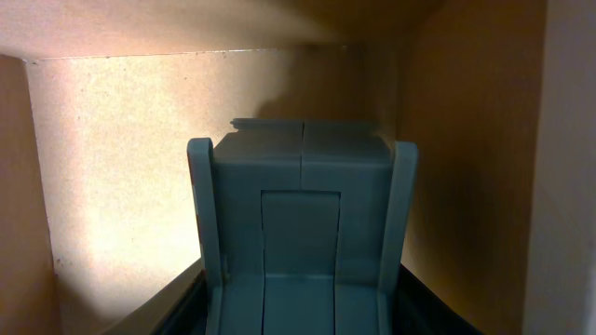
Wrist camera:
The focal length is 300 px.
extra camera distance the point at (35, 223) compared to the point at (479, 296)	6 cm
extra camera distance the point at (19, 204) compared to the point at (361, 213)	7 cm
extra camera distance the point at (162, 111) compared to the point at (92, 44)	2 cm
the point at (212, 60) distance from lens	14 cm
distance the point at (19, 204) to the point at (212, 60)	11 cm
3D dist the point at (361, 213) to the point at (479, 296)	5 cm
